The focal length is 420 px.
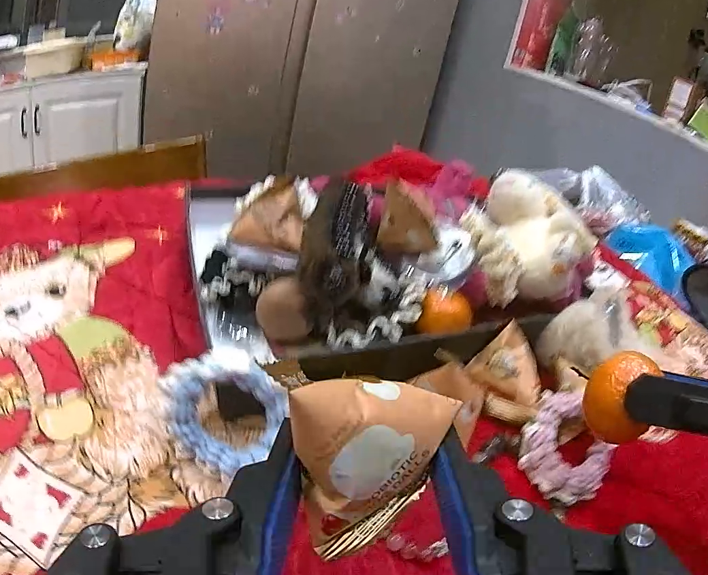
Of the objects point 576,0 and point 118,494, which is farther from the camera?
point 576,0

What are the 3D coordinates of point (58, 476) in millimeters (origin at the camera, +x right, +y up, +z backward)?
(-137, -83, -141)

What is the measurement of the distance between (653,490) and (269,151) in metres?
1.24

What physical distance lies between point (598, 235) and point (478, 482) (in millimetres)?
606

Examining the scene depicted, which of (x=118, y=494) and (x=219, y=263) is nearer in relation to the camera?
(x=118, y=494)

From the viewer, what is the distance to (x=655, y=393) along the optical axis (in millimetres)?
121

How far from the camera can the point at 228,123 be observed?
1111mm

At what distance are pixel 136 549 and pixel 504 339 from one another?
216 millimetres

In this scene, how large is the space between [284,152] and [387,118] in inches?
13.71

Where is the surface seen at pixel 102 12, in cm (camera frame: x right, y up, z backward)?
(-109.5, 122.2, -128.0)

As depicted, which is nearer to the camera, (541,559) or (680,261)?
(541,559)

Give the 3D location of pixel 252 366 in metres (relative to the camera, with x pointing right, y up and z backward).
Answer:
(-0.043, -0.033, -0.170)

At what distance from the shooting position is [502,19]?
1030 mm

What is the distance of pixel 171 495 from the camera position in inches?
6.04

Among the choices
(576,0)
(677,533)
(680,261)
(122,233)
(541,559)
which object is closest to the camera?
(541,559)

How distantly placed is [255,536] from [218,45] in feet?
3.93

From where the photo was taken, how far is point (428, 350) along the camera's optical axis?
0.738 ft

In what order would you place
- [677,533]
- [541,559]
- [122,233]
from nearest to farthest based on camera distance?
[541,559] → [677,533] → [122,233]

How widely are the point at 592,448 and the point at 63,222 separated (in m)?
0.46

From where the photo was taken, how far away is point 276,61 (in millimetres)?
1054

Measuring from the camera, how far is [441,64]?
1229mm

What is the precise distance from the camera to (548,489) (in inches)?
7.16

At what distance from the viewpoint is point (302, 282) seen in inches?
8.26
